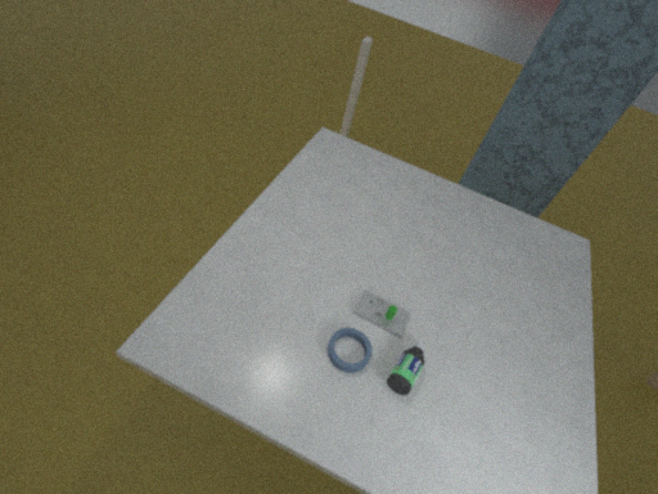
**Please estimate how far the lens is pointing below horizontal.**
48°.

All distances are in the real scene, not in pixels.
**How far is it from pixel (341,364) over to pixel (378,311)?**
18.2 cm.

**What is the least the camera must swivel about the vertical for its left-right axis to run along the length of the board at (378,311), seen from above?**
27°.

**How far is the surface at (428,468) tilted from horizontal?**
0°.

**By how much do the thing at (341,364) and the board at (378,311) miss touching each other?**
5.0 cm.

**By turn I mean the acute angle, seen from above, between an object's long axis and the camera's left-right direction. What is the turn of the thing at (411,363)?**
56°.

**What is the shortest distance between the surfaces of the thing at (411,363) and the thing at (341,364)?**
5.3 cm.

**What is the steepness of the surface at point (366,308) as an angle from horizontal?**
1°.

